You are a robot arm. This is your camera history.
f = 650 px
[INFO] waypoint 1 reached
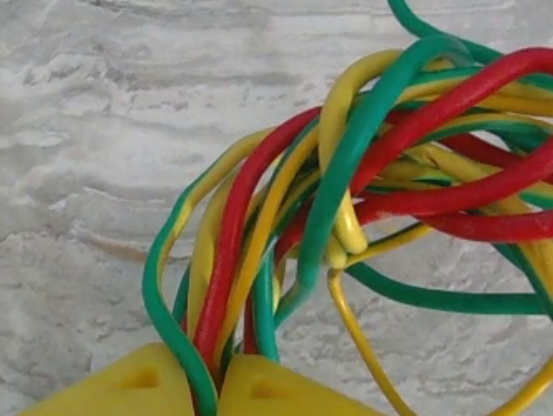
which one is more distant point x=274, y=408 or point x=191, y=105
For point x=274, y=408 versus point x=191, y=105, the deeper object is point x=191, y=105.
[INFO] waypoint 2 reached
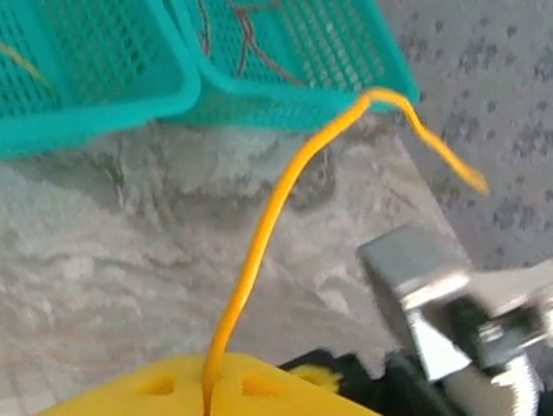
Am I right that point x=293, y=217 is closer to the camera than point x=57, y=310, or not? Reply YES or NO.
NO
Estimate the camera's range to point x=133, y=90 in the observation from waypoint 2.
In camera coordinates, point x=133, y=90 in the observation from waypoint 2 has a depth of 44.9 centimetres.
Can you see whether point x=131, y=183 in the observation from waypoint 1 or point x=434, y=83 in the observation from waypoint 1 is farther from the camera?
In terms of distance to the camera, between point x=131, y=183 in the observation from waypoint 1 and point x=434, y=83 in the observation from waypoint 1 the larger belongs to point x=131, y=183 in the observation from waypoint 1.
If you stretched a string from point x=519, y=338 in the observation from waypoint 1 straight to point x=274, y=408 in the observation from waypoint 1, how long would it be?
The estimated distance from point x=274, y=408 in the observation from waypoint 1 to point x=519, y=338 in the observation from waypoint 1 is 9.8 centimetres.
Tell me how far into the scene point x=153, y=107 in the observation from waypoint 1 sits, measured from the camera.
The depth of point x=153, y=107 in the observation from waypoint 1 is 14.3 centimetres.
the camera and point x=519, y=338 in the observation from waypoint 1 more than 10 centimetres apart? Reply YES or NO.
YES
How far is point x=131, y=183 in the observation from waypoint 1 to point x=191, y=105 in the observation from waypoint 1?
Measured in 3D, the distance from point x=131, y=183 in the observation from waypoint 1 to point x=191, y=105 in the observation from waypoint 1 is 2.2 centimetres.
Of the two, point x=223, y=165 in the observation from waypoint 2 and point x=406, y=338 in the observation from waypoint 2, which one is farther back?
For point x=223, y=165 in the observation from waypoint 2 versus point x=406, y=338 in the observation from waypoint 2, the deeper object is point x=223, y=165 in the observation from waypoint 2.
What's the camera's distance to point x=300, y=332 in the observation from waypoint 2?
The range from the camera to point x=300, y=332 in the observation from waypoint 2 is 53.4 centimetres.
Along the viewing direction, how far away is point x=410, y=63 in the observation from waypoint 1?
The camera is separated from point x=410, y=63 in the observation from waypoint 1 by 8.0 centimetres.
